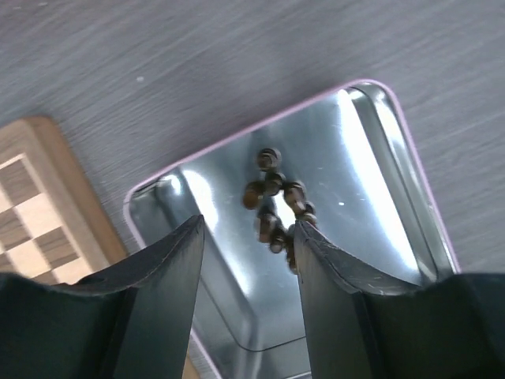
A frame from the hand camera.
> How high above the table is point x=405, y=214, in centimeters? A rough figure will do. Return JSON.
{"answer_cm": 0}
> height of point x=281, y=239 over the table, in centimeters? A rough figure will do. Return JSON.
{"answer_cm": 3}
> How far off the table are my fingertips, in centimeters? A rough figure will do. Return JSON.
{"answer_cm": 10}
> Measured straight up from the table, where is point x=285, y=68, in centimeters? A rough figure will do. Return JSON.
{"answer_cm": 0}
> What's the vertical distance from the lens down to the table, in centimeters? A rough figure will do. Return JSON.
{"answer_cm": 24}
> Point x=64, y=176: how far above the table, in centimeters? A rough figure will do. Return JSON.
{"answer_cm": 2}
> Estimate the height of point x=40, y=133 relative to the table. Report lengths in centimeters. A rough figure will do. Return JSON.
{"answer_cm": 2}
